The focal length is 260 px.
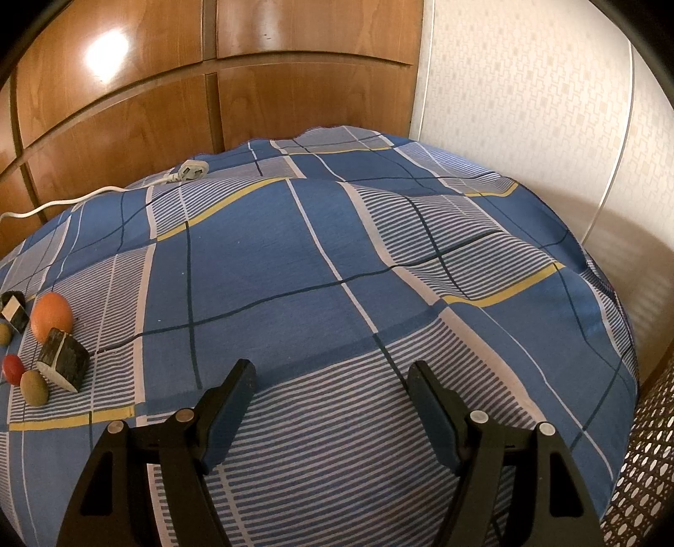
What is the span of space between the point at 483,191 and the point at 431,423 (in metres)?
0.327

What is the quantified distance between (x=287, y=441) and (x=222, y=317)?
0.259 feet

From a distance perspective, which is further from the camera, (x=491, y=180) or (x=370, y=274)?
(x=491, y=180)

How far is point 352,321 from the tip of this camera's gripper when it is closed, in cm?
2.7

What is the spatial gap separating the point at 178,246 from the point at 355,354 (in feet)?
0.536

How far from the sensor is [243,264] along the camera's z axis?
6.74 inches

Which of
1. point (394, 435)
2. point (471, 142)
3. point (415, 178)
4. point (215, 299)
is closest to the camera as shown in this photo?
point (394, 435)

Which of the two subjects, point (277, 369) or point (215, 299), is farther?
point (215, 299)

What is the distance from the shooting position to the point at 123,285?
153 mm

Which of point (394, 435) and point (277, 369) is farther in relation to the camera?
point (277, 369)

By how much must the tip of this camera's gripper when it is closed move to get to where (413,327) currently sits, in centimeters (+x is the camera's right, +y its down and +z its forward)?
(4.4, -1.8, 0.8)

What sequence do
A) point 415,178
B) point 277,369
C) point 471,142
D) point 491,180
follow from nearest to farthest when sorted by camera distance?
point 277,369, point 415,178, point 491,180, point 471,142

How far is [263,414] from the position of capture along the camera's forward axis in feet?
0.340

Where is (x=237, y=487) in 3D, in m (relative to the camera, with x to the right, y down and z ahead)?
(-0.038, 0.079, 0.078)

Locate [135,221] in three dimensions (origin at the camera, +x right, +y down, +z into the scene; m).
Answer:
(-0.196, -0.073, 0.198)

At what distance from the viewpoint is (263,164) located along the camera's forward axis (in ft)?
0.973

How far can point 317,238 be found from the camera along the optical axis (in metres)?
0.188

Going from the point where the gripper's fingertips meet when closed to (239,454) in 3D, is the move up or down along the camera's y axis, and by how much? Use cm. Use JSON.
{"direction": "down", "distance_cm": 3.1}

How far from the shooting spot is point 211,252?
0.585 feet

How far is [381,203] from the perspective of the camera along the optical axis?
0.180 m

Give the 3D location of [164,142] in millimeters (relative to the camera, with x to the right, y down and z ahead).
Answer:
(-268, -242, 297)

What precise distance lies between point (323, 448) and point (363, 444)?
1.7 cm

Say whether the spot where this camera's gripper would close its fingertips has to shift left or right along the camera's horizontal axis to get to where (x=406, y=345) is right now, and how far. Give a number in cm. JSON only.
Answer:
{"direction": "right", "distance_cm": 3.8}

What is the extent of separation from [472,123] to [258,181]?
39.4 centimetres

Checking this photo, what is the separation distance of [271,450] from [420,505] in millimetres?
67

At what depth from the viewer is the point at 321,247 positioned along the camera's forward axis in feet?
0.605

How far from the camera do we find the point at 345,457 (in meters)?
0.092
